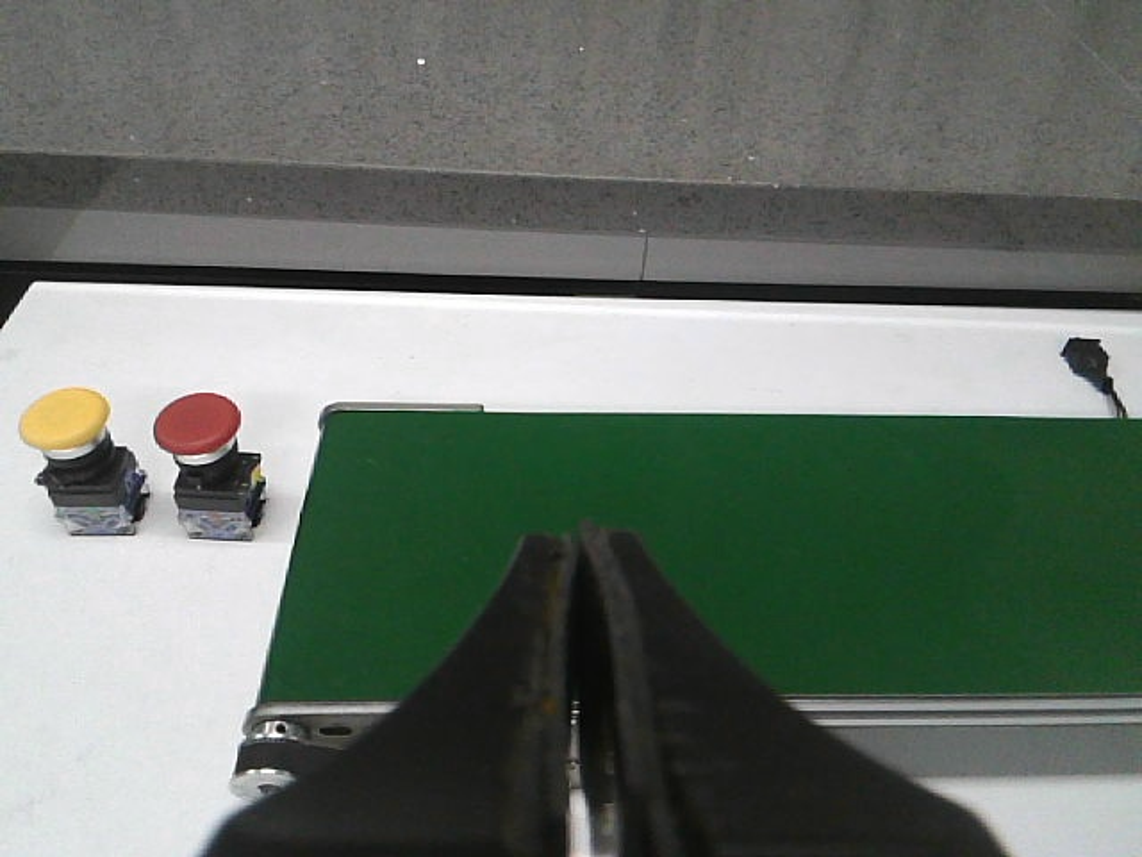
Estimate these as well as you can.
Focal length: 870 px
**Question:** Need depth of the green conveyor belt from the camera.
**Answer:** From where the picture was taken, the green conveyor belt is about 15.1 inches away.

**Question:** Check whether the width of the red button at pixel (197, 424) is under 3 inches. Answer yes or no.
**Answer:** yes

